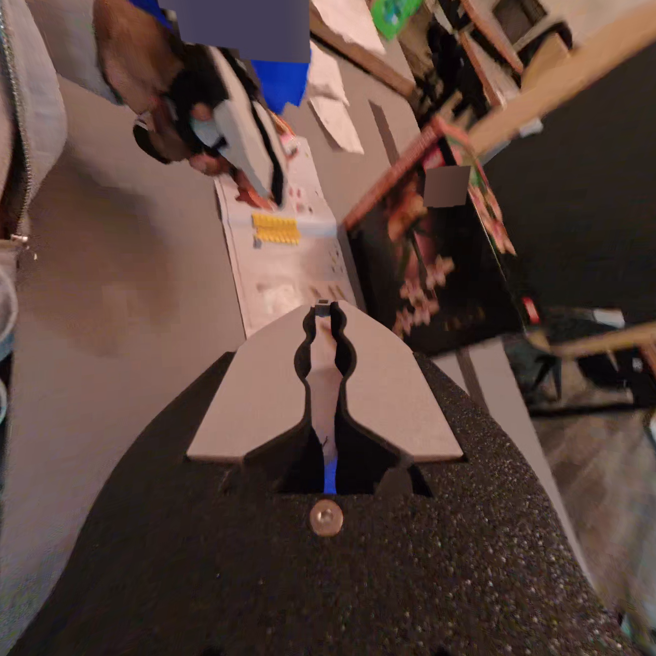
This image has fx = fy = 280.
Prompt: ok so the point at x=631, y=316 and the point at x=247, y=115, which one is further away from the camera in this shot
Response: the point at x=631, y=316

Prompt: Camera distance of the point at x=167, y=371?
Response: about 10.0 inches

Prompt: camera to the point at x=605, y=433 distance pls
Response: about 102.3 inches

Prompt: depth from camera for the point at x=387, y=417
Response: about 2.8 inches

